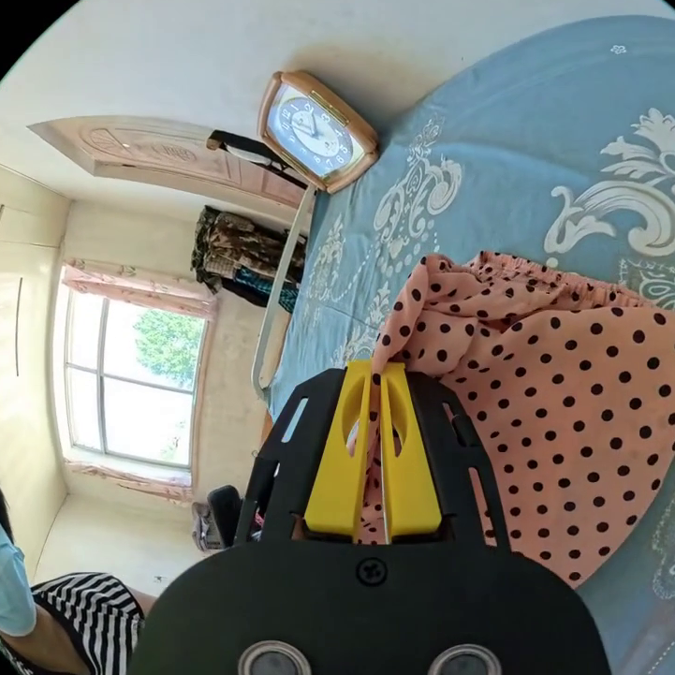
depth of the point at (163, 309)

84.9 inches.

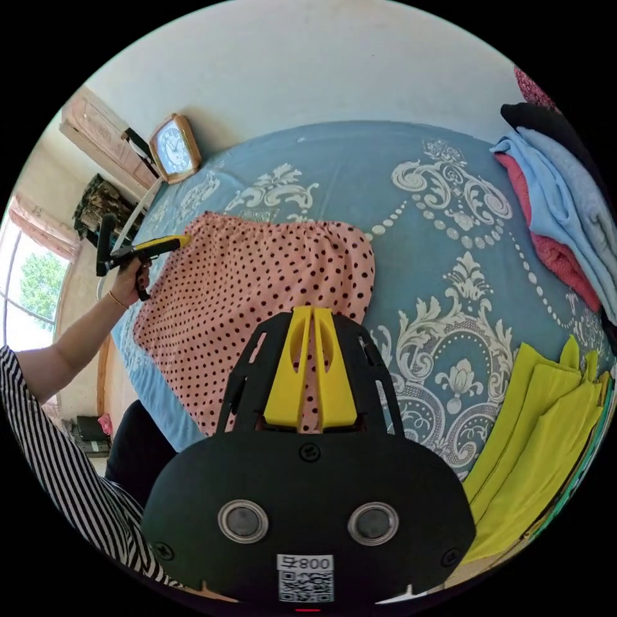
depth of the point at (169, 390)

9.1 inches.

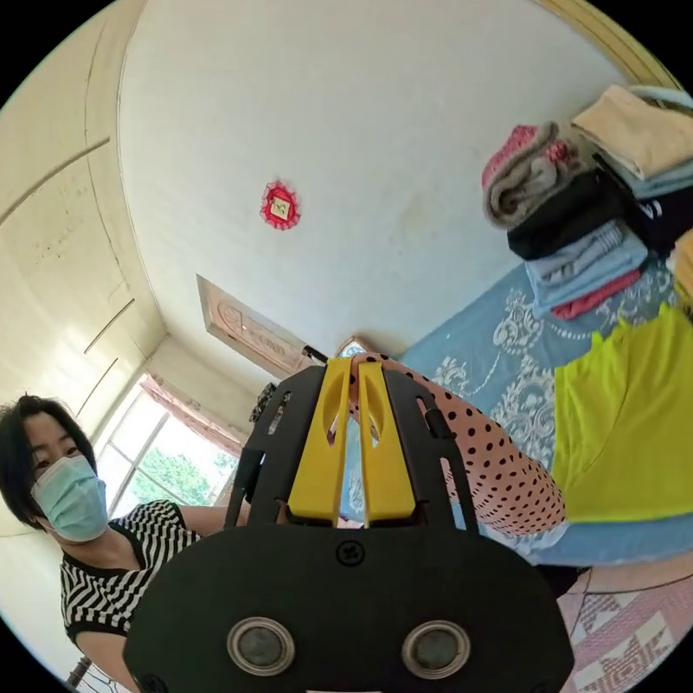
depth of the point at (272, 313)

61.0 inches.

